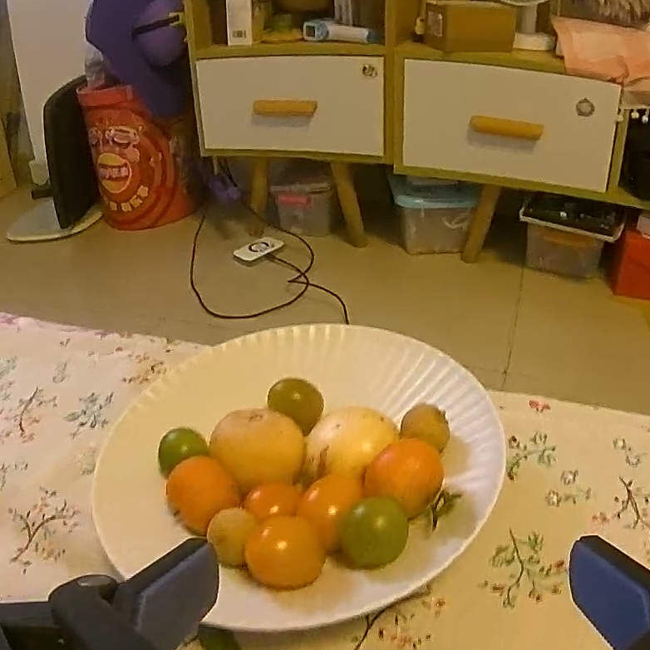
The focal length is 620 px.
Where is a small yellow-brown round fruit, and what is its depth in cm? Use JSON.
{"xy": [424, 420], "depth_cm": 30.6}
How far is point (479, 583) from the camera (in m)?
0.287
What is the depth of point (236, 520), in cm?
26.3
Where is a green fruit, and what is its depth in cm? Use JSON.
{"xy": [373, 529], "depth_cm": 25.3}
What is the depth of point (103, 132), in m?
1.141
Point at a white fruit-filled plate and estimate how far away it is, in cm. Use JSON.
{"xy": [373, 367], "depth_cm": 36.5}
